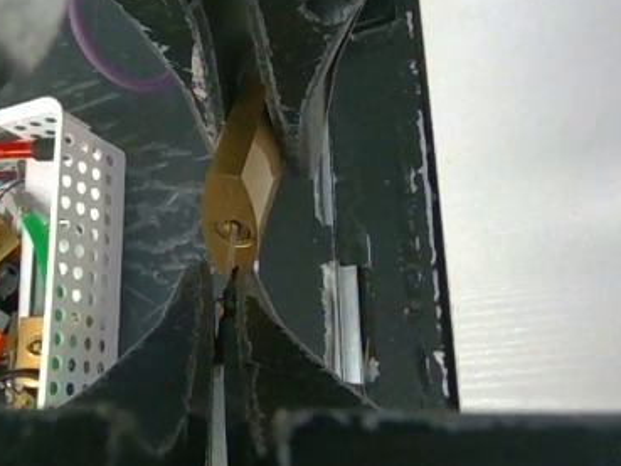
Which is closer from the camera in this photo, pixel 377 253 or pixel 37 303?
pixel 377 253

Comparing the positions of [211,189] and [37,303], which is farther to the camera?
[37,303]

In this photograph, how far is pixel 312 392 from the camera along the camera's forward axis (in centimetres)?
8.4

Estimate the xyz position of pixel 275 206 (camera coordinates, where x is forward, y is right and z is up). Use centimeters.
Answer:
(47.5, -2.4, 1.8)

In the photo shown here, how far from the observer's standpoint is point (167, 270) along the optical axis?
0.500m

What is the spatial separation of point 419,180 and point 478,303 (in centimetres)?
8.0

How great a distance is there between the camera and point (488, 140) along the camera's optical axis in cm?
43.1

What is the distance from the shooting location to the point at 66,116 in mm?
469

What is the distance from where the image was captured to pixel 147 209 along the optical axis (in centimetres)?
51.9

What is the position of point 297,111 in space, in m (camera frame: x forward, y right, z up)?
(0.146, -0.003, 0.024)

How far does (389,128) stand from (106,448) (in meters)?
0.432

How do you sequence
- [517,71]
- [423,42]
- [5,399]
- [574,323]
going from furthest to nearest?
1. [5,399]
2. [423,42]
3. [517,71]
4. [574,323]

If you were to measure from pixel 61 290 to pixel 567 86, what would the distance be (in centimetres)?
32.4

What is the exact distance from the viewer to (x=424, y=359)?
0.418 m

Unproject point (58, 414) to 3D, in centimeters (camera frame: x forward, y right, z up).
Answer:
(3.4, -1.2, -0.9)

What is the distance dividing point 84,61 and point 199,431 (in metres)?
0.567

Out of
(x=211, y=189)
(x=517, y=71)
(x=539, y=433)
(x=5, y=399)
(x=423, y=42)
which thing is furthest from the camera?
(x=5, y=399)

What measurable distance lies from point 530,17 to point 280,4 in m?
0.365

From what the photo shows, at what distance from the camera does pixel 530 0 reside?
440mm

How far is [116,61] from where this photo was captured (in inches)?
22.28

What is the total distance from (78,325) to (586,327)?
29.8cm

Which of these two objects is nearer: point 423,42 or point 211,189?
point 211,189

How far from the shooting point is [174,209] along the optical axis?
20.07 inches
